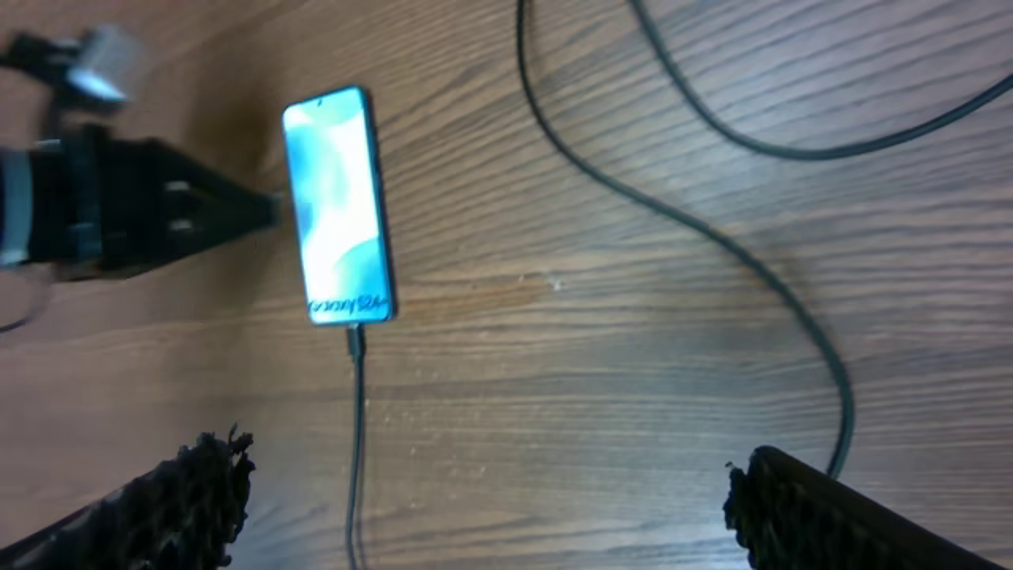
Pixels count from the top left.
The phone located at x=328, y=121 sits 34.6 cm from the camera.
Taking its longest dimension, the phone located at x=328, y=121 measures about 15.6 cm.
